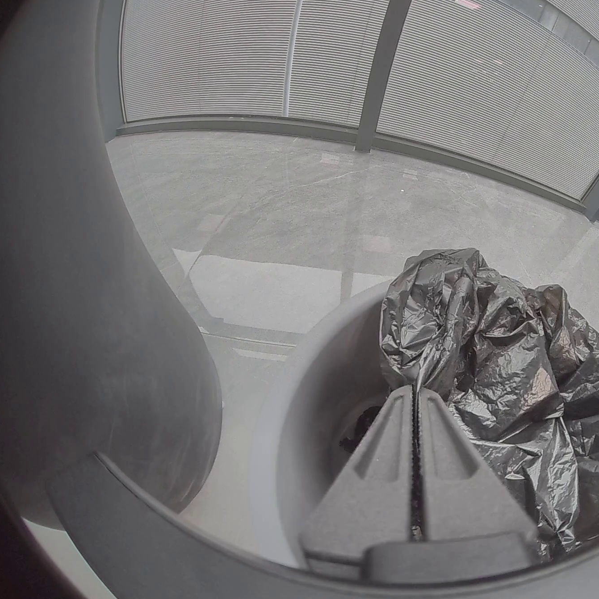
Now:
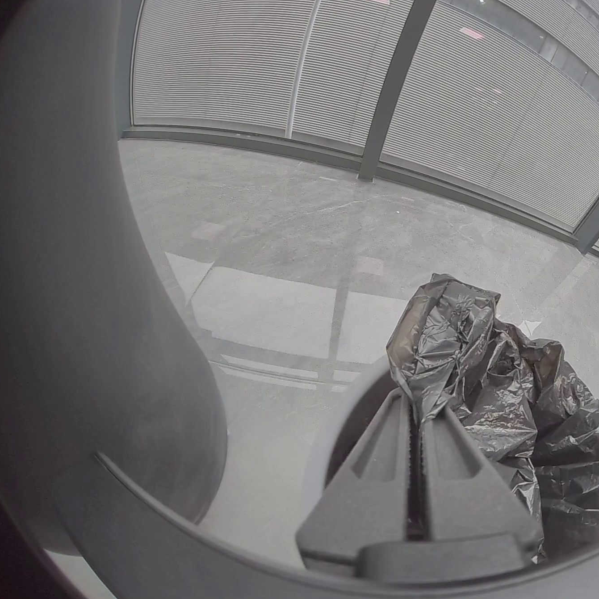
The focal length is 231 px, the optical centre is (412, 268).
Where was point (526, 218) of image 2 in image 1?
[532, 184]
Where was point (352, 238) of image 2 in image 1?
[350, 206]
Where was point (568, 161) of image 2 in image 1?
[573, 125]
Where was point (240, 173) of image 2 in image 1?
[234, 153]
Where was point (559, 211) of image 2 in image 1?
[566, 179]
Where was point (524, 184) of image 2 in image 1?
[528, 150]
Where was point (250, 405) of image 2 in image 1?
[245, 377]
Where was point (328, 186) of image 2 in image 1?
[324, 159]
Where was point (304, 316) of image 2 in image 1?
[301, 284]
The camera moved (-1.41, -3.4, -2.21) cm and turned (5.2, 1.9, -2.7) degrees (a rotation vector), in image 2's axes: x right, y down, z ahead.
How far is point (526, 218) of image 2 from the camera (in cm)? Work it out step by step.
Match in image 1: (532, 184)
Lens distortion: too large to triangulate
Depth ≈ 118.6 cm
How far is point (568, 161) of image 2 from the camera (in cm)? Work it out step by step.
Match in image 1: (573, 125)
Lens distortion: too large to triangulate
Depth ≈ 103.8 cm
